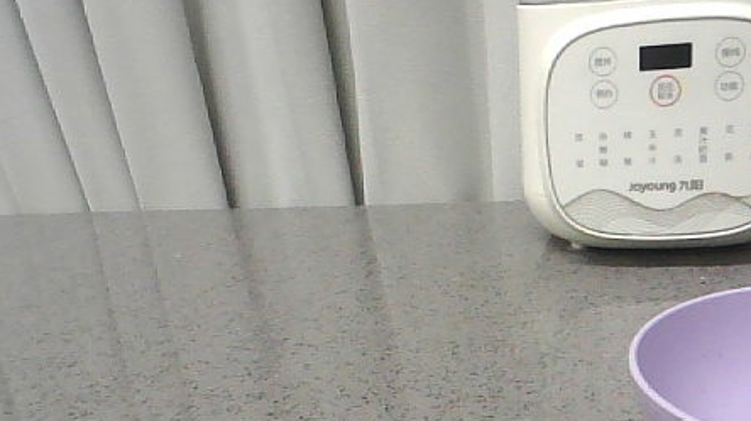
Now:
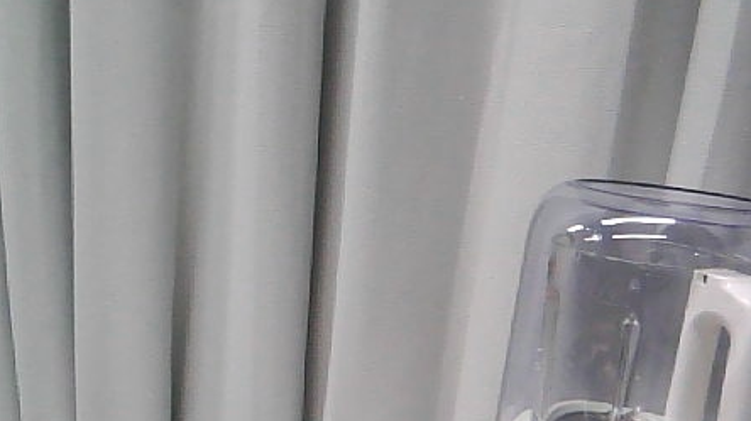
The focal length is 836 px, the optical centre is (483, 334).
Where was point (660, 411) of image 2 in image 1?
out of view
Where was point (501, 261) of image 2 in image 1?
out of view
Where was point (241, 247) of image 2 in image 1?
out of view
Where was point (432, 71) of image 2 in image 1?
out of view
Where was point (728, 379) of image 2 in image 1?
out of view
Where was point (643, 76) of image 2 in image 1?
out of view
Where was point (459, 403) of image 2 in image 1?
[487, 11]
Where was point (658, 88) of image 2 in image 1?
out of view
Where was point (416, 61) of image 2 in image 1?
out of view
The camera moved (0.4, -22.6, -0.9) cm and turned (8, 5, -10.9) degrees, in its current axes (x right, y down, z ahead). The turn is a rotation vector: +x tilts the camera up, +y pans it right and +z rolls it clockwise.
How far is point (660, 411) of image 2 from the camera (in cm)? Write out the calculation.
In image 1: out of view, so can't triangulate
Estimated depth: about 57.5 cm
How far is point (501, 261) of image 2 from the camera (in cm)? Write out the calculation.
In image 1: out of view, so can't triangulate
Estimated depth: about 68.4 cm
